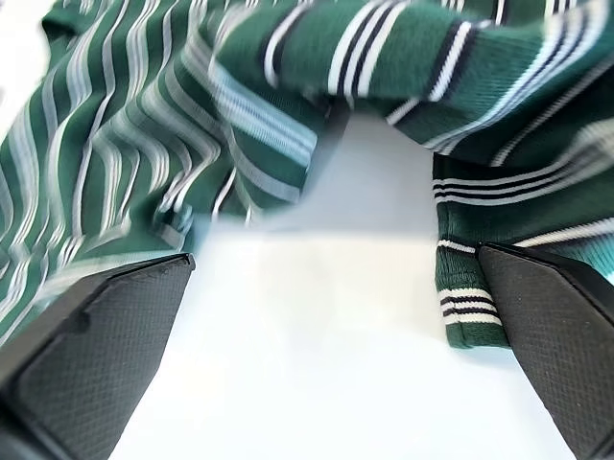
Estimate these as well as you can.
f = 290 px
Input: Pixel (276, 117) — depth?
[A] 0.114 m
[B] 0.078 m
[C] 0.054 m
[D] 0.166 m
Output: A
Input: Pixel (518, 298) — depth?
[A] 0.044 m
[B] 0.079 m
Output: B
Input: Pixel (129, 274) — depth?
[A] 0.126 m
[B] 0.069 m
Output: B
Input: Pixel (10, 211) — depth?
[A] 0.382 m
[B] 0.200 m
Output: B
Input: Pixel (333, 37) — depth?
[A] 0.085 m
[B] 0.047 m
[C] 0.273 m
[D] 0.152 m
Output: A
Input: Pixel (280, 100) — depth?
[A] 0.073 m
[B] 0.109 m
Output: B
